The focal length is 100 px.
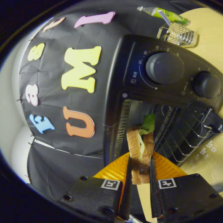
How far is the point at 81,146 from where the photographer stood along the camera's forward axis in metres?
0.86

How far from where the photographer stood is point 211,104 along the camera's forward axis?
0.301 ft

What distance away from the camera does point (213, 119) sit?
0.09 metres

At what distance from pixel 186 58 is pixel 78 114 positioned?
76.0 cm

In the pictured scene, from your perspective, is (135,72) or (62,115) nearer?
(135,72)

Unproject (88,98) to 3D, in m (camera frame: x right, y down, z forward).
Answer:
(-0.165, -0.103, 0.681)

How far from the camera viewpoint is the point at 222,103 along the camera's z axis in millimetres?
88

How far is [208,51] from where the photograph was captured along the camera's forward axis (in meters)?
0.10

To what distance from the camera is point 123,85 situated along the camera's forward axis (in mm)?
96

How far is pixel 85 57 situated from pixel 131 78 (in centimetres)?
64.0

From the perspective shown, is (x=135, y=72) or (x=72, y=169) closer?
(x=135, y=72)

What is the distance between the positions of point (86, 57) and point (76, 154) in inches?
39.47

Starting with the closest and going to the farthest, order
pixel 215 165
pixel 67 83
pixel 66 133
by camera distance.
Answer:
pixel 215 165 < pixel 67 83 < pixel 66 133

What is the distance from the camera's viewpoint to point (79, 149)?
874 mm

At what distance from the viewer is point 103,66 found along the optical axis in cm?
56.8

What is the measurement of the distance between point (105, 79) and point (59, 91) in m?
0.40

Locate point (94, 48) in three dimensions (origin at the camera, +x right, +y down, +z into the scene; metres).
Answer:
(-0.149, -0.464, 0.521)
